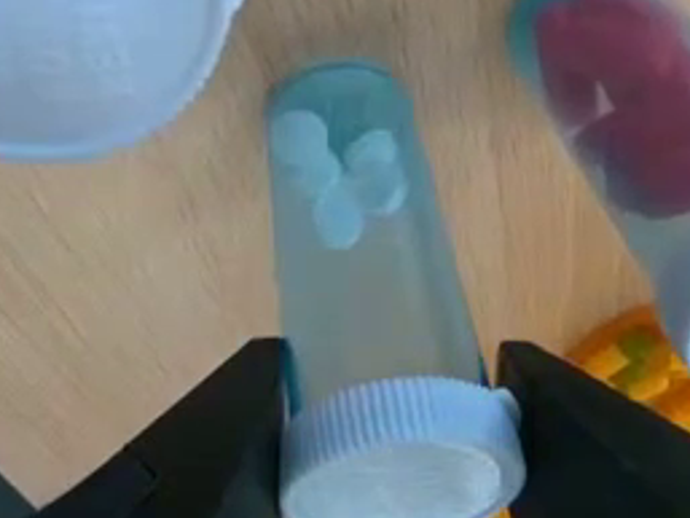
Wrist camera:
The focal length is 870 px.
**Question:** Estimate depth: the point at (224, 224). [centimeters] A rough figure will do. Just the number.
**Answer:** 14

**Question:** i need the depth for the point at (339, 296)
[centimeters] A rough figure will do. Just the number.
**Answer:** 10

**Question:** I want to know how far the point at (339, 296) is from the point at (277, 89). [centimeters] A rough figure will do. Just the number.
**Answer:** 4

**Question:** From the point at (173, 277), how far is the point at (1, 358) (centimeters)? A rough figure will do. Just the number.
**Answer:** 4

